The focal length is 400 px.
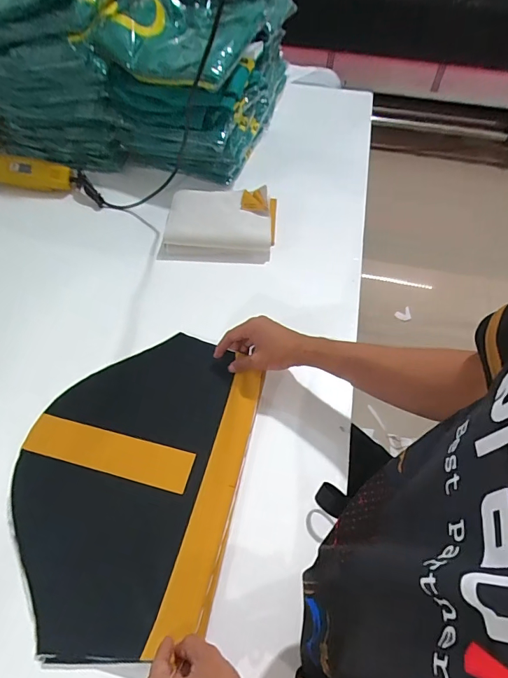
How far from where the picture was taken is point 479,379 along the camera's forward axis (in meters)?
0.430

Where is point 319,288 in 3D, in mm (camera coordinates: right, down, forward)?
(123, -95, 758)

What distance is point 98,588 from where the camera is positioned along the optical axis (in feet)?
1.522

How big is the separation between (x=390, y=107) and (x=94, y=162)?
2.105m

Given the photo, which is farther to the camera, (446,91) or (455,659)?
(446,91)

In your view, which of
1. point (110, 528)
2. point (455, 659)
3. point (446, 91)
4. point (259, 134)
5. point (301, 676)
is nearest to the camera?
point (455, 659)

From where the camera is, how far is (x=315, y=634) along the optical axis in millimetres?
358

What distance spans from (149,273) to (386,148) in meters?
2.213

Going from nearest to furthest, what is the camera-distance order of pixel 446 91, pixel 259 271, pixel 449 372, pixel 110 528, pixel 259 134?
pixel 449 372
pixel 110 528
pixel 259 271
pixel 259 134
pixel 446 91

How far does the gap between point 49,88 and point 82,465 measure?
807mm

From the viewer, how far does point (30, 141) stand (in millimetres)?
946

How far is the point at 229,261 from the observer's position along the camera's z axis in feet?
2.592

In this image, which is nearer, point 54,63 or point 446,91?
point 54,63

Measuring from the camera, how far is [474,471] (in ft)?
0.782

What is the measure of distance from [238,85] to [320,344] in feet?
2.019

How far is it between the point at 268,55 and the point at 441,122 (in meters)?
1.915

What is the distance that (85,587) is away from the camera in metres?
0.463

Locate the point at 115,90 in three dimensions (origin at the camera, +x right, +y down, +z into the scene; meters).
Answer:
(-0.286, -0.511, 0.831)

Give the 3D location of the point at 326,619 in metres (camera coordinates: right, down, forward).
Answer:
(0.062, 0.239, 0.343)

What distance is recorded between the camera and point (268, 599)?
1.522 feet

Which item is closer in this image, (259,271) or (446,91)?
(259,271)

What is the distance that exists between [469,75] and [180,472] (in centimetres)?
258.7

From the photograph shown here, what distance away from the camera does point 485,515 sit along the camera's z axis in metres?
0.217
